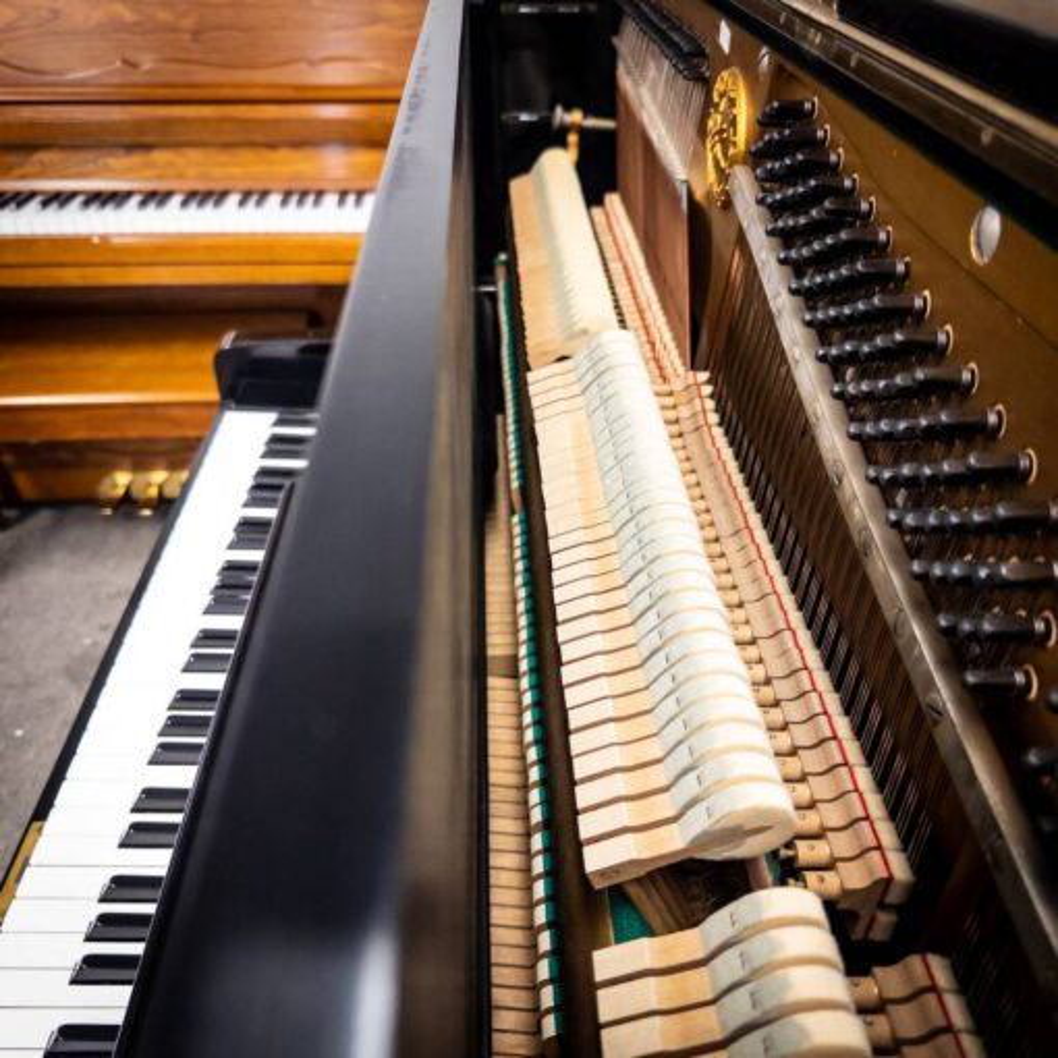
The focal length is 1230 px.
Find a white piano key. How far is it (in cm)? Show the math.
Location: (96, 855)
Edge pixels: (34, 853), (171, 857)
Apparent size = √((171 − 34)² + (857 − 853)²) = 137 px
Actual size ≈ 11.0 cm
Distance = focal length × actual size ÷ apparent size = 1230 × 11.0 ÷ 137 = 98.8 cm
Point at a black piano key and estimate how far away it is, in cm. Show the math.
Location: (104, 969)
Edge pixels: (71, 973), (137, 965)
Apparent size = √((137 − 71)² + (973 − 965)²) = 66 px
Actual size ≈ 5.0 cm
Distance = focal length × actual size ÷ apparent size = 1230 × 5.0 ÷ 66 = 93.2 cm
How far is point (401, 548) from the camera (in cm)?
53.7
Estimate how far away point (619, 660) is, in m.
0.838
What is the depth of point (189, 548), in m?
1.271
